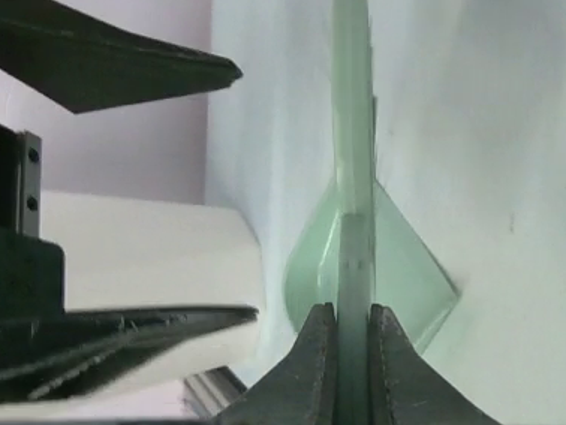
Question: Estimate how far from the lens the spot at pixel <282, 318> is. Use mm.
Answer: About 531 millimeters.

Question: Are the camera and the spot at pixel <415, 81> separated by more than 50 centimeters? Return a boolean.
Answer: False

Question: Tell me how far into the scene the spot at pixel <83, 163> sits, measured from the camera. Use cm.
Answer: About 71.3 centimeters.

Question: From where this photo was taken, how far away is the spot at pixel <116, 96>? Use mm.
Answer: About 244 millimeters.

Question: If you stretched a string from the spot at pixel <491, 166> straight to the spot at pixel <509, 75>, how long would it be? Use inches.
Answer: About 1.8 inches.

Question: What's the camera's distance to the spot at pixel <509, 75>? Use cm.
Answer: About 28.6 centimeters.

